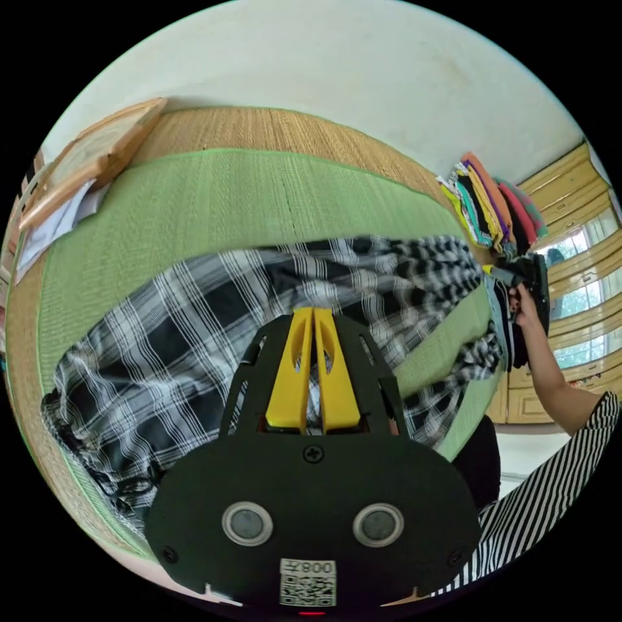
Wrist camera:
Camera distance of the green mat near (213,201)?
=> 7.4 in
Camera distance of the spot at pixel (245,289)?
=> 7.0 in
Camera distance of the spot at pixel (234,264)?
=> 7.0 in
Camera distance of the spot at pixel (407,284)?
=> 10.9 in
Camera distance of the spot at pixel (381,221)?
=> 11.7 in
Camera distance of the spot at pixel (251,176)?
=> 8.5 in
